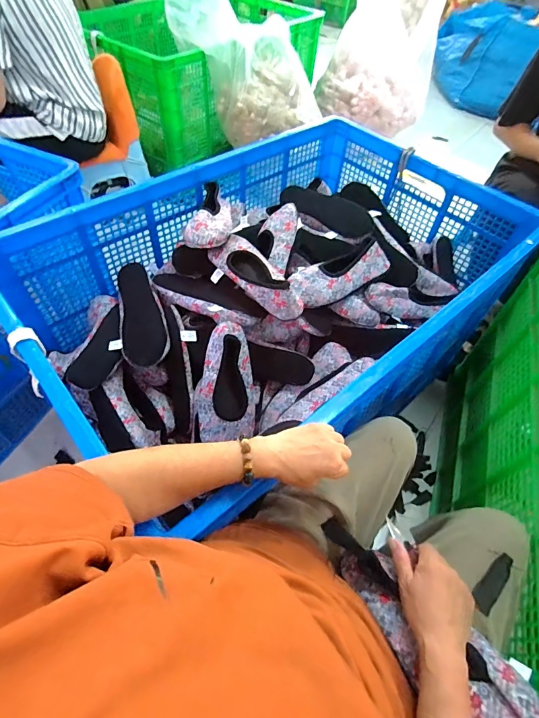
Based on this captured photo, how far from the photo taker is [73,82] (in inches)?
46.68

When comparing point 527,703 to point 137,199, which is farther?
point 137,199

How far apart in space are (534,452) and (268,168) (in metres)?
0.909

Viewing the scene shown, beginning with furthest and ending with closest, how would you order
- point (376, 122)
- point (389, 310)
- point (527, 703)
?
point (376, 122)
point (389, 310)
point (527, 703)

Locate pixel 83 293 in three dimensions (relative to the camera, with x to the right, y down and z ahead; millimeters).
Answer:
(-427, -151, 884)

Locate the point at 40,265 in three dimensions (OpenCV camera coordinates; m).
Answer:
(-0.473, -0.192, 0.791)

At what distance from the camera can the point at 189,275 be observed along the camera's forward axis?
0.882m

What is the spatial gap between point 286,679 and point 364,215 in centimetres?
93.1

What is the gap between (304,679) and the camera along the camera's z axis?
0.240m

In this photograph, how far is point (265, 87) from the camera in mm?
1479

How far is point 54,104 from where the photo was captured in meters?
1.192

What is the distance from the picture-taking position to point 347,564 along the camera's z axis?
50.9cm

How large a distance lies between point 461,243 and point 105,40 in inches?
58.70

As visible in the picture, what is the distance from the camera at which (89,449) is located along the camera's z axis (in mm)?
489

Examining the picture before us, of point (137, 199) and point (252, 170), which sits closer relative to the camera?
point (137, 199)

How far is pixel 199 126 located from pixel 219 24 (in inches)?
13.93

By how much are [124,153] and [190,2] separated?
639 mm

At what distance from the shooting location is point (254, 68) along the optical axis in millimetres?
1470

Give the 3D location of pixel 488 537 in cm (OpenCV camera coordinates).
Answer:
(28.8, 23.6, 50.6)

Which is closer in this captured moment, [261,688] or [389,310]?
[261,688]

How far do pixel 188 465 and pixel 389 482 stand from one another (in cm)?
31.7

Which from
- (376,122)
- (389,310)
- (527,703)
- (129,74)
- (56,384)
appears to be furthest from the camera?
(376,122)

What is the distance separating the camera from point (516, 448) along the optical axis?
26.51 inches
